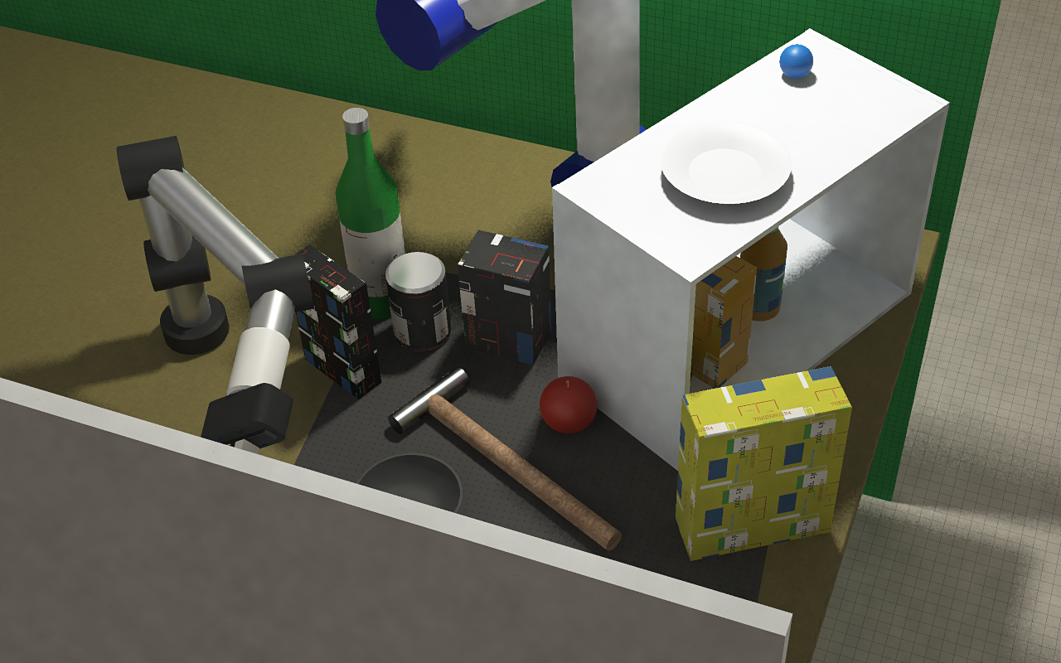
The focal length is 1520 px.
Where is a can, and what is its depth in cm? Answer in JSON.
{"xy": [419, 301], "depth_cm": 185.9}
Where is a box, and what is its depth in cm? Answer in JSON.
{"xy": [506, 296], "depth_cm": 183.2}
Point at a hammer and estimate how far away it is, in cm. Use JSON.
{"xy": [500, 454], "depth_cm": 177.2}
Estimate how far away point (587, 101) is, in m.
1.871
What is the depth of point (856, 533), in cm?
247.4
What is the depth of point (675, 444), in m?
1.748
